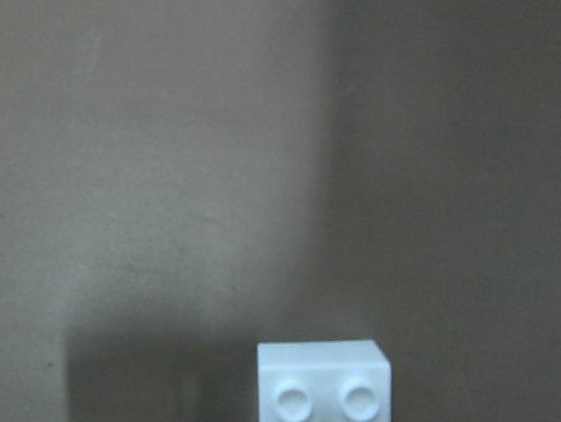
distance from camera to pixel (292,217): 15 cm.
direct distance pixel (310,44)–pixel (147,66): 4 cm.
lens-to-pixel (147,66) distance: 15 cm.
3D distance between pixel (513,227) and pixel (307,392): 7 cm.
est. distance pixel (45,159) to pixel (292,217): 7 cm.
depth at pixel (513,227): 16 cm.
